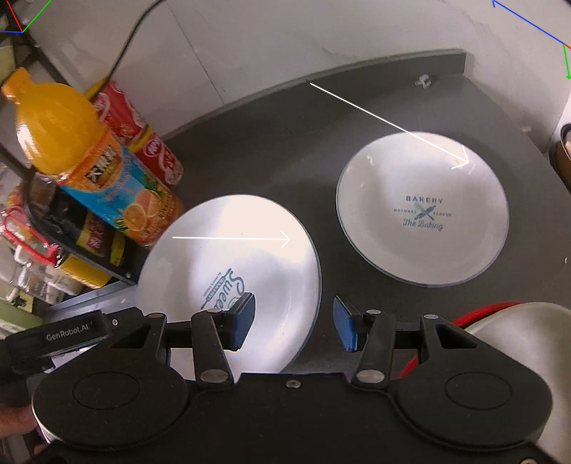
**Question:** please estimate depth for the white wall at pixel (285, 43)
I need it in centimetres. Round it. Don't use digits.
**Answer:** twenty-eight centimetres

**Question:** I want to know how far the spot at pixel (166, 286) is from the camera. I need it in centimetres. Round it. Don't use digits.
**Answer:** twenty-seven centimetres

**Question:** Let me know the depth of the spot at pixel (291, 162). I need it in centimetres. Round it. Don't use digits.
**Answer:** thirty-two centimetres

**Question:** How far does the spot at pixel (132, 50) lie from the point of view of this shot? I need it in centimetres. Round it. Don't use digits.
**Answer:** twenty-three centimetres

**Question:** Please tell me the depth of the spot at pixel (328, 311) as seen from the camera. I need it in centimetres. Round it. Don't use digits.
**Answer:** twenty-three centimetres

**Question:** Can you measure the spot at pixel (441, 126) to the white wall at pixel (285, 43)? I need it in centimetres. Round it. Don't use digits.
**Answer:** twenty-four centimetres

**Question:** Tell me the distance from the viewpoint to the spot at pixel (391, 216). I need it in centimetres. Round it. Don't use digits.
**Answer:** twenty-five centimetres

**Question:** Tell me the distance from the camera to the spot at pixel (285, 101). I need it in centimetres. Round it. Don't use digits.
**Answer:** thirty-five centimetres

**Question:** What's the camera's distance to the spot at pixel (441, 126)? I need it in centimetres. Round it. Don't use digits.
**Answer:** twenty-nine centimetres

